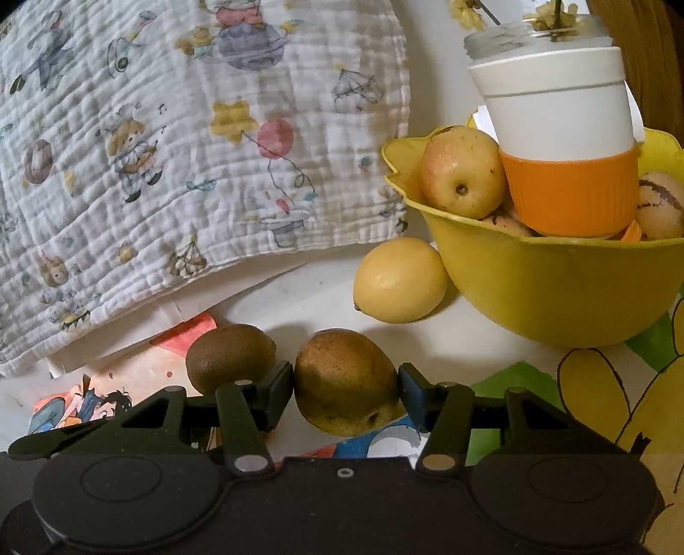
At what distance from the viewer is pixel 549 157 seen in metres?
0.111

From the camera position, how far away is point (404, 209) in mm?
235

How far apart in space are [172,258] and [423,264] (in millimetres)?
176

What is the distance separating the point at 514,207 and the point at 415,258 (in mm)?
68

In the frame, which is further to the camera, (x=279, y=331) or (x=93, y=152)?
(x=279, y=331)

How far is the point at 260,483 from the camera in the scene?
5.1 centimetres

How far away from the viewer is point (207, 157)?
0.582ft

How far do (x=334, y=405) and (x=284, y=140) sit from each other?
156mm

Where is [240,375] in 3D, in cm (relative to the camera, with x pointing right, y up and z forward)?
(-6.7, -5.1, 19.0)

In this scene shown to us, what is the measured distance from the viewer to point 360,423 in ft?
0.411

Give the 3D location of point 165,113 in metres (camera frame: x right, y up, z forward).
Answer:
(-0.115, 0.114, 0.155)

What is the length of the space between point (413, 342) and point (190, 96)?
0.697 feet

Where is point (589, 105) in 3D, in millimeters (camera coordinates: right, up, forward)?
(98, 76, 84)

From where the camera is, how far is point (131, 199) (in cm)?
18.0

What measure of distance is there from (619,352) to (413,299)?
135 mm

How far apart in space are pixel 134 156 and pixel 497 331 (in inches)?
10.32

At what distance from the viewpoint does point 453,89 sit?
20.4 centimetres

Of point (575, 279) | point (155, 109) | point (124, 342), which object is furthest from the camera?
point (124, 342)

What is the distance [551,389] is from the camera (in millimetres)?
140

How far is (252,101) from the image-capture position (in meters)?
0.163

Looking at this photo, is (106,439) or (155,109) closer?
(106,439)

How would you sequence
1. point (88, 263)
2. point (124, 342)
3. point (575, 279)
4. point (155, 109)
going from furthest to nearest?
point (124, 342) > point (88, 263) > point (155, 109) > point (575, 279)
